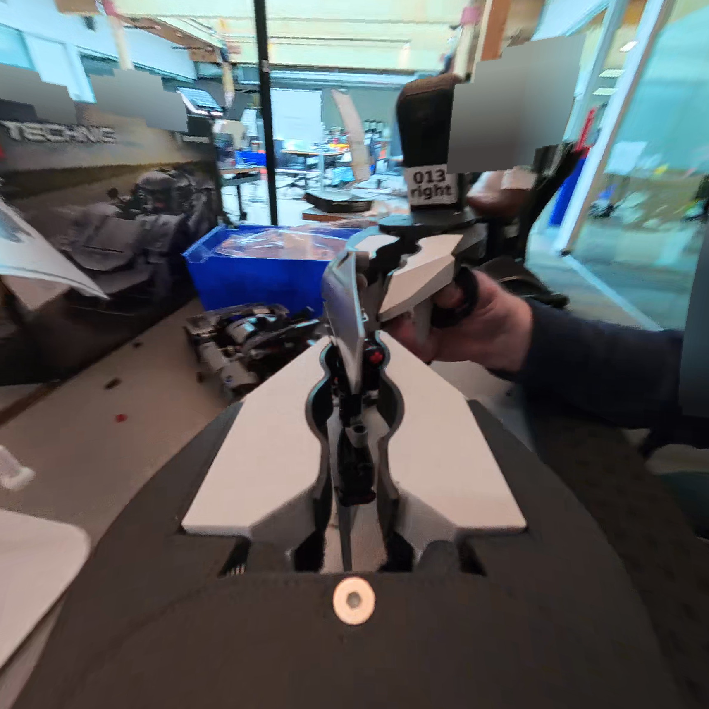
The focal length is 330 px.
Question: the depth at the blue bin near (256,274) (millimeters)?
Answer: The blue bin near (256,274) sits about 479 millimeters away.

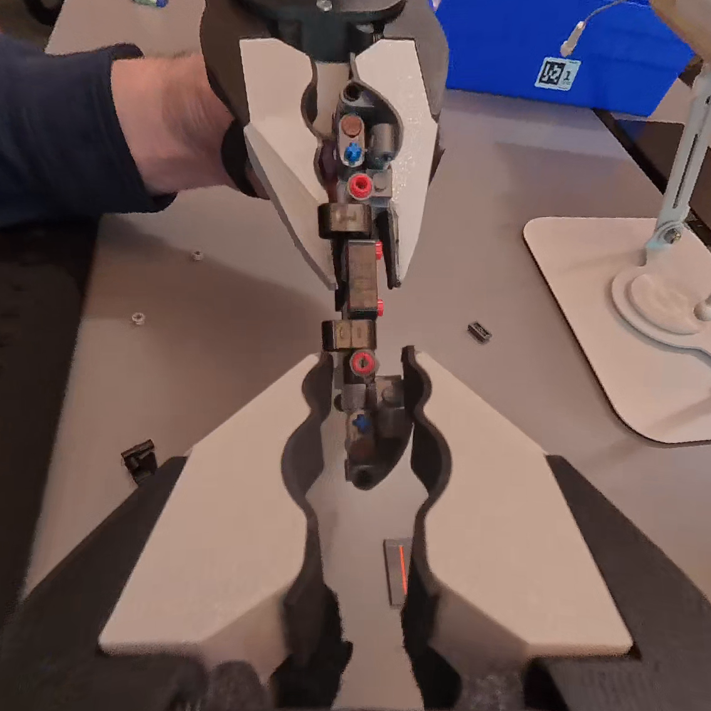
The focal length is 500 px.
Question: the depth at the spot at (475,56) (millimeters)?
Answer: The spot at (475,56) sits about 567 millimeters away.

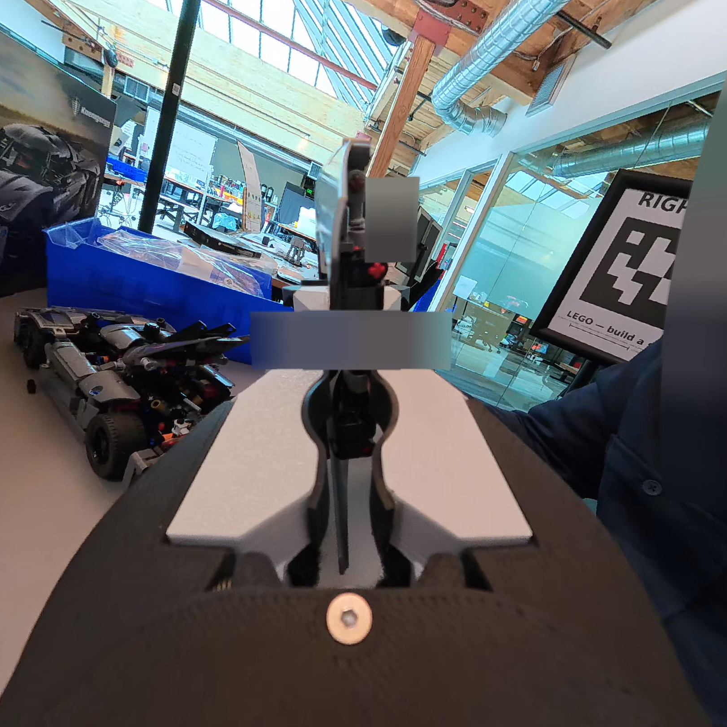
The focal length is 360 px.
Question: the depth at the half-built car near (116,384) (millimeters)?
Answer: The half-built car near (116,384) sits about 266 millimeters away.

